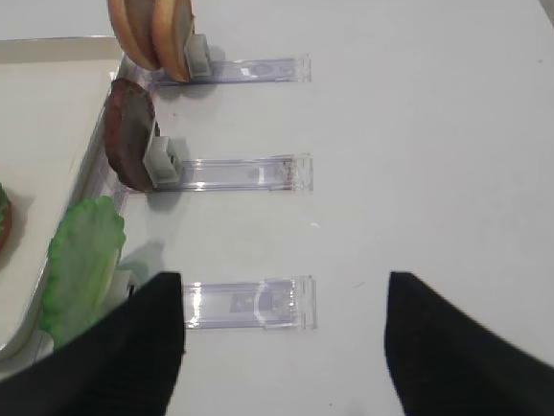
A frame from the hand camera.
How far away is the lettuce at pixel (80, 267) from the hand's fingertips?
20.6 cm
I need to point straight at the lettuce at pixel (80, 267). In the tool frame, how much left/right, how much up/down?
left by 12.3 cm, down by 7.3 cm
